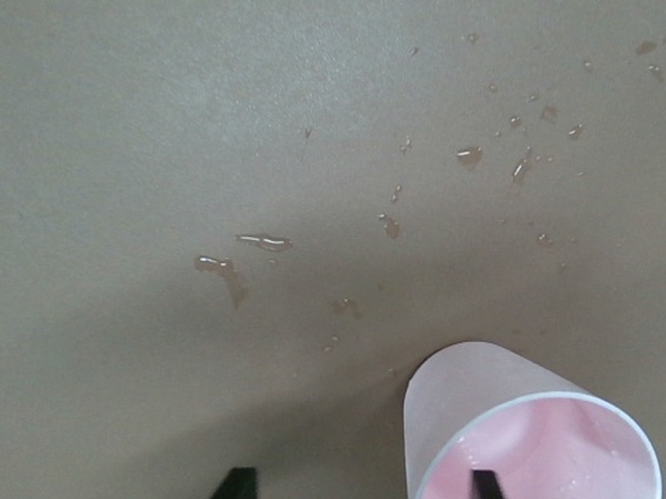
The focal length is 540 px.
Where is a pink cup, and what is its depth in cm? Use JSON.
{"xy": [575, 465], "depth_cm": 19.3}
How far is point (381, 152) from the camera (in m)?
0.205
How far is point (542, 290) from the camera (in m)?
0.226
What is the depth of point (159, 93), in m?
0.189
